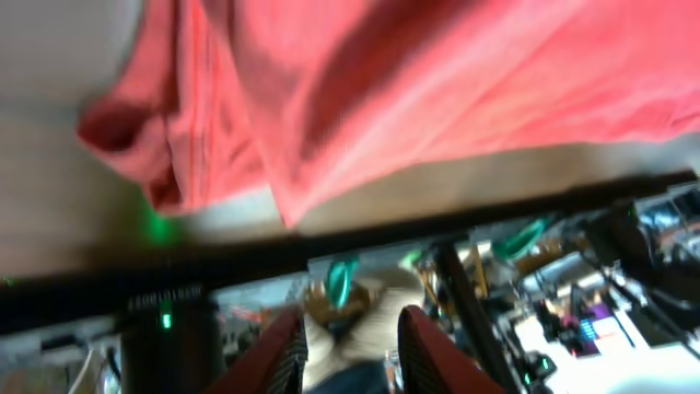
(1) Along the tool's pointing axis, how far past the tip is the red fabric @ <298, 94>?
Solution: 5.0 centimetres along the approach axis.
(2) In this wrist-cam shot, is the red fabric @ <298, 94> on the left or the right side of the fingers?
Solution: From what I can see, left.
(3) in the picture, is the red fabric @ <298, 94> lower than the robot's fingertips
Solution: No.
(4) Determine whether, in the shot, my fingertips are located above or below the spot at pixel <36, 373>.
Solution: In the shot, the fingertips are above the spot at pixel <36, 373>.
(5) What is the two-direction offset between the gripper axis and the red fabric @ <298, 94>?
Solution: It's 1.7 centimetres to the left and 5.1 centimetres up.
